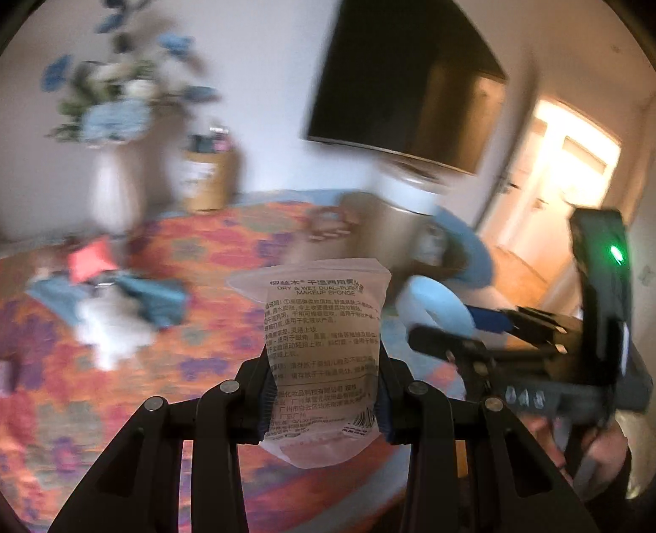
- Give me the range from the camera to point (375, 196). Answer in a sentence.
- From the viewpoint of this photo, point (375, 196) is 23.5 centimeters away.
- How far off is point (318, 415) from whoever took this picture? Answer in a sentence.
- From where the picture was taken, point (318, 415) is about 8.6 centimeters away.
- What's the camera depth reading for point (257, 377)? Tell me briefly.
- The depth at point (257, 377) is 8.2 centimeters.
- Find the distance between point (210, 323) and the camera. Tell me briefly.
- The image puts point (210, 323) at a depth of 26.7 centimeters.
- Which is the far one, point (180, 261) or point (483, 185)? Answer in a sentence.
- Comparing how far point (180, 261) and point (483, 185) are from the camera, the farther is point (483, 185).
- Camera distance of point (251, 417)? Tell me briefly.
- The camera is separated from point (251, 417) by 6.6 centimeters.
